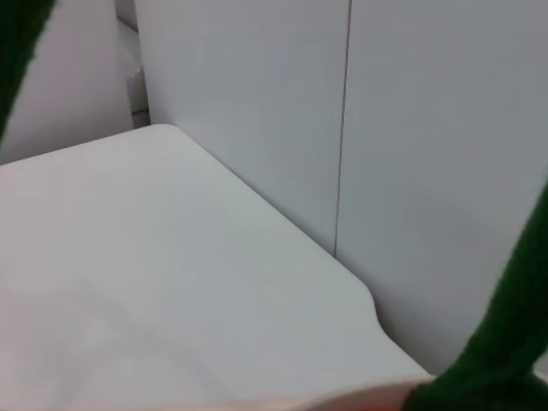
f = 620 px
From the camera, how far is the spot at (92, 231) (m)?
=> 0.572 meters
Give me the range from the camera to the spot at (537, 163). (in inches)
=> 12.9 inches
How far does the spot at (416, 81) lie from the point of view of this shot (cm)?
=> 38.4 centimeters
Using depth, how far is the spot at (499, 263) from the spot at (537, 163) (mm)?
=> 71 millimeters
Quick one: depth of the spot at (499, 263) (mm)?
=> 372 millimeters
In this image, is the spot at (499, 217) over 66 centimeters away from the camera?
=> no
